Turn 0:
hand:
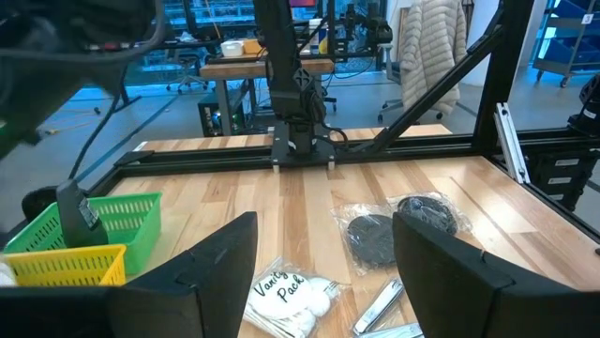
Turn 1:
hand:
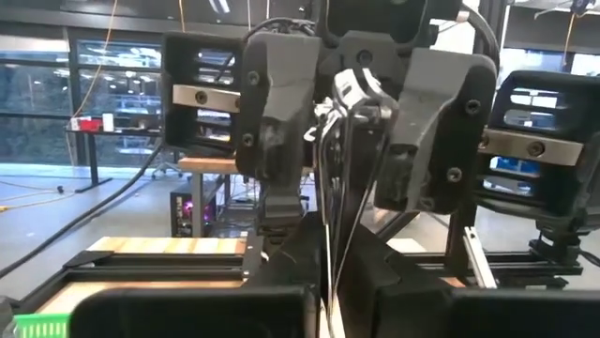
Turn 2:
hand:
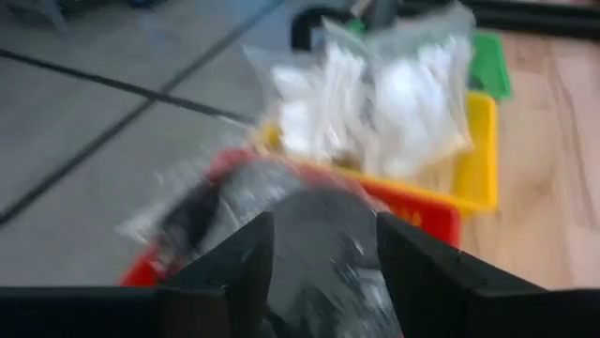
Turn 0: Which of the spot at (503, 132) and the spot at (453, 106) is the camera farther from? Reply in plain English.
Of the spot at (503, 132) and the spot at (453, 106), the one farther from the camera is the spot at (453, 106).
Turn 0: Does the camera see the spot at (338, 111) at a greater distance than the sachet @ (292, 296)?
yes
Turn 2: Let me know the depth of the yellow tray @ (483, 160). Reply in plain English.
The distance from the camera to the yellow tray @ (483, 160) is 19.8 cm.
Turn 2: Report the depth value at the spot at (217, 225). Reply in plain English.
The depth of the spot at (217, 225) is 16.4 cm.
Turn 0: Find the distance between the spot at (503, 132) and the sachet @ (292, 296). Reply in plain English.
The sachet @ (292, 296) lies at a distance from the spot at (503, 132) of about 48.4 cm.
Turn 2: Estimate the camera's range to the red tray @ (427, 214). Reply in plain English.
The red tray @ (427, 214) is at a depth of 17.6 cm.
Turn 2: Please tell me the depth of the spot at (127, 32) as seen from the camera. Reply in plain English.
The camera is separated from the spot at (127, 32) by 250.6 cm.
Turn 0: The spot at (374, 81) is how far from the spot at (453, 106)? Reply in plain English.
Taking depth into account, the spot at (453, 106) and the spot at (374, 81) are 155.4 cm apart.
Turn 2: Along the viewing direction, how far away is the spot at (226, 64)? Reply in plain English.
The camera sees the spot at (226, 64) at a depth of 206.9 cm.
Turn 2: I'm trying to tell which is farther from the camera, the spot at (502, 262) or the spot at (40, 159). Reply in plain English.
Of the two, the spot at (502, 262) and the spot at (40, 159), the farther is the spot at (40, 159).
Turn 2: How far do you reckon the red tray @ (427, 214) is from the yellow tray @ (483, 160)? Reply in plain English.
A string stretched from the red tray @ (427, 214) to the yellow tray @ (483, 160) would measure 6.1 cm.
